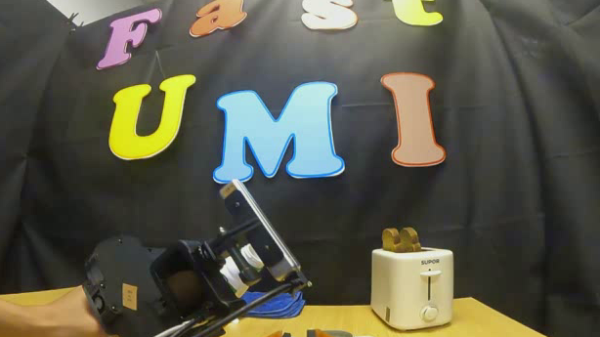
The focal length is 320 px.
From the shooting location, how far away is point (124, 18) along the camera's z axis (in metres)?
1.16

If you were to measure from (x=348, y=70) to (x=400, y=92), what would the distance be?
0.559 feet

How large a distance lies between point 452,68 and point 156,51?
105.2cm

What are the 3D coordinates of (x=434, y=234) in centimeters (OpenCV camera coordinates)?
(34.6, 18.5, 72.6)

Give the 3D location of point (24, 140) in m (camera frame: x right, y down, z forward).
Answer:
(-1.010, -0.159, 0.810)

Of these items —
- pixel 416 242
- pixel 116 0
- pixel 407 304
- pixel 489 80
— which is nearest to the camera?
pixel 407 304

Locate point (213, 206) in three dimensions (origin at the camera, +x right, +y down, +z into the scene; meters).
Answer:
(-0.234, 0.115, 0.811)

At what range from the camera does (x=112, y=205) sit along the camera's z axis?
833mm

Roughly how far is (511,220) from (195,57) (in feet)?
3.72

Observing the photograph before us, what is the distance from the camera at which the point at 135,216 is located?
0.82 m

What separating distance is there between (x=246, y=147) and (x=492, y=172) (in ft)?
2.22

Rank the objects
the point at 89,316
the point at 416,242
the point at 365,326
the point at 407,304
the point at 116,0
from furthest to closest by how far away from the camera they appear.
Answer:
the point at 116,0
the point at 416,242
the point at 365,326
the point at 407,304
the point at 89,316

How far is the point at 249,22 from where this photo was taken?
104.2cm

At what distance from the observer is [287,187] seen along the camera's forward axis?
800mm

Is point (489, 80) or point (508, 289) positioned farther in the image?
point (489, 80)

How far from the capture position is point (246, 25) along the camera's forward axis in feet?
3.40

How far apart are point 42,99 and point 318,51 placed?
111.8 centimetres

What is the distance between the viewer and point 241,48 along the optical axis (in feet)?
3.22

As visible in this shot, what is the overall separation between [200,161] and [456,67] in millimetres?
838

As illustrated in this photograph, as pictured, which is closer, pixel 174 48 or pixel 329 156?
pixel 329 156

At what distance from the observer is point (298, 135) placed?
83.2 cm

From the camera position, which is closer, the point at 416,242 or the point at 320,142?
the point at 416,242

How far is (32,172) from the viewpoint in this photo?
32.00 inches
